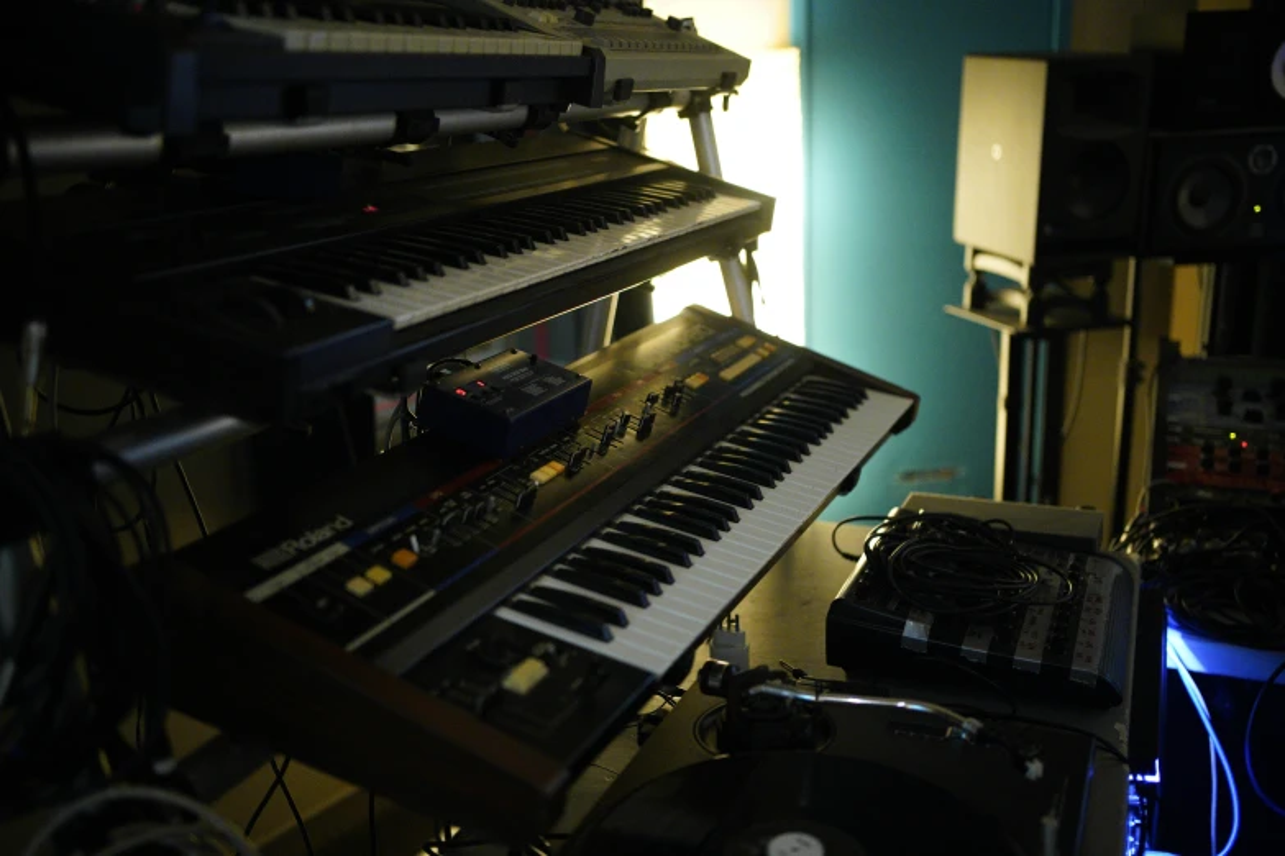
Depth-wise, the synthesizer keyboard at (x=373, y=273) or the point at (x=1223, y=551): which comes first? the synthesizer keyboard at (x=373, y=273)
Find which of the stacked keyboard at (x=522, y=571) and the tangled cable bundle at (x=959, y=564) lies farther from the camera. the tangled cable bundle
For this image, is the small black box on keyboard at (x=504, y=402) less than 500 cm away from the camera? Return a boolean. true
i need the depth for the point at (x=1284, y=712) 271.8 cm
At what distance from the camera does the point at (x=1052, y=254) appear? 328.0 cm
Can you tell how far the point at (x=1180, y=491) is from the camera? 302.1 cm
